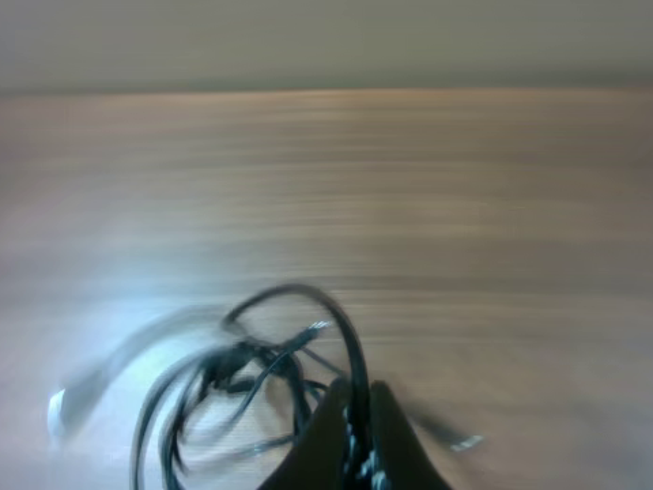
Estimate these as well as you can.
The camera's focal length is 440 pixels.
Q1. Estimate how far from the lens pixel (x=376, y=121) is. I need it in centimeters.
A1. 47.5 cm

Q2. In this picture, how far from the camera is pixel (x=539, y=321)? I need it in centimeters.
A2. 36.5 cm

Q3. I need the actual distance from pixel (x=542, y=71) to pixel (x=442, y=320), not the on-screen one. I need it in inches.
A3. 11.6 in

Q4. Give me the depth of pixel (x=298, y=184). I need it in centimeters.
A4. 45.7 cm

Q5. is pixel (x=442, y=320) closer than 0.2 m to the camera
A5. No

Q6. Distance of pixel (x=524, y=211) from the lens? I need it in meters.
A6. 0.408 m

